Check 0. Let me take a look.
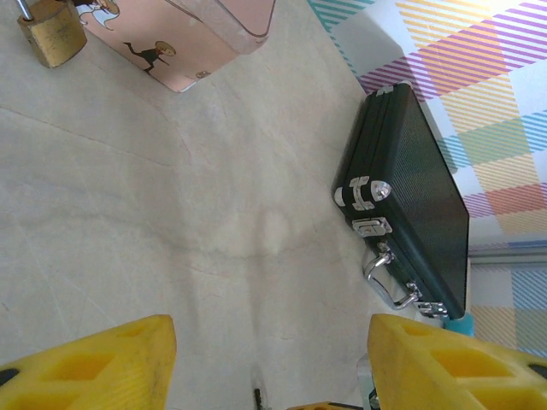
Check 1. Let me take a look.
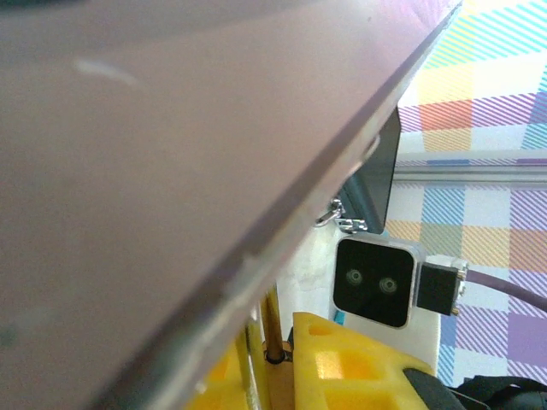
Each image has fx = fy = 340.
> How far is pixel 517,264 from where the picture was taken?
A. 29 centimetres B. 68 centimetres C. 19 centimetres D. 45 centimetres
B.
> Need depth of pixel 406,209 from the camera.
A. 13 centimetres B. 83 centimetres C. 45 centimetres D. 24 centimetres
B.
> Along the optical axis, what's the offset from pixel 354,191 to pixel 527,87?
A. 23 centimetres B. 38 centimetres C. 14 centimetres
C.
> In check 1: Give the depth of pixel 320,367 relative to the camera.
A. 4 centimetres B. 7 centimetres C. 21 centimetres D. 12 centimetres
B.
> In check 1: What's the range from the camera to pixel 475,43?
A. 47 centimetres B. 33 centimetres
A.
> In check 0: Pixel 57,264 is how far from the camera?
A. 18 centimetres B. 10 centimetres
A.
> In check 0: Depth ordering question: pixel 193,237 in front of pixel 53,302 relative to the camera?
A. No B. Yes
A.
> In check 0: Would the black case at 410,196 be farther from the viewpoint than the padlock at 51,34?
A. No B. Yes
B.
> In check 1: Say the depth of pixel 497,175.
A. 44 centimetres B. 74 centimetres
B.
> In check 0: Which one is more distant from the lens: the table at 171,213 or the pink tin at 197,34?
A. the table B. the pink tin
A.
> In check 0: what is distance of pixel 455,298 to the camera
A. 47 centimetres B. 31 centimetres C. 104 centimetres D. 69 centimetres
A.
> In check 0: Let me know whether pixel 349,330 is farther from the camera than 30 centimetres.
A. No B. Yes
B.
